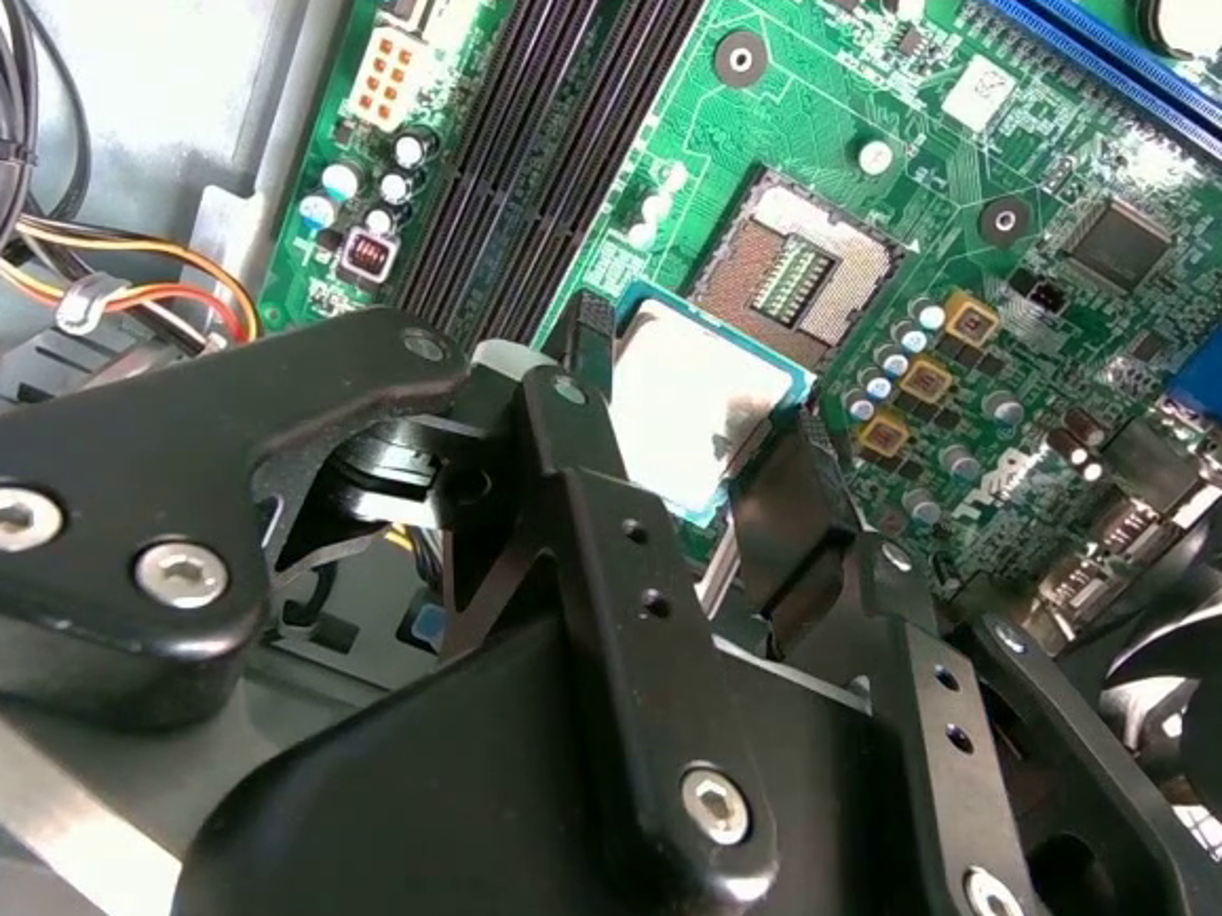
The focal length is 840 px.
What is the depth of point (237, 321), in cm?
20.4
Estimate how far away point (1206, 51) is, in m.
0.177
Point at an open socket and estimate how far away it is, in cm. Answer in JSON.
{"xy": [794, 271], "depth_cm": 20.8}
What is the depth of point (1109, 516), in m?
0.238
